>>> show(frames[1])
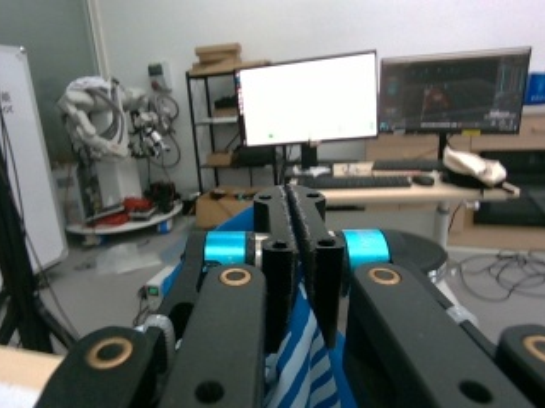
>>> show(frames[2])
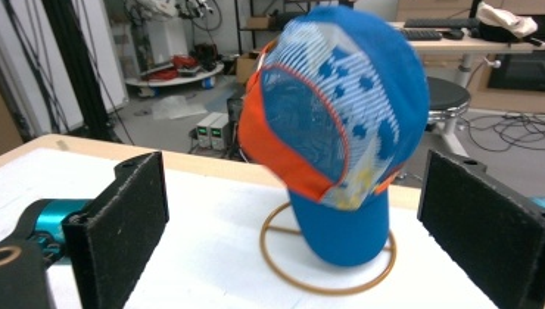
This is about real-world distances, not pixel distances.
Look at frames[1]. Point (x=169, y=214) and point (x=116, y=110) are 2.9 feet apart.
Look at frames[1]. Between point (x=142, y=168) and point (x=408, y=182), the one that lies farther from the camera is point (x=142, y=168).
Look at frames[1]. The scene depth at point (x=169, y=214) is 9.5 feet.
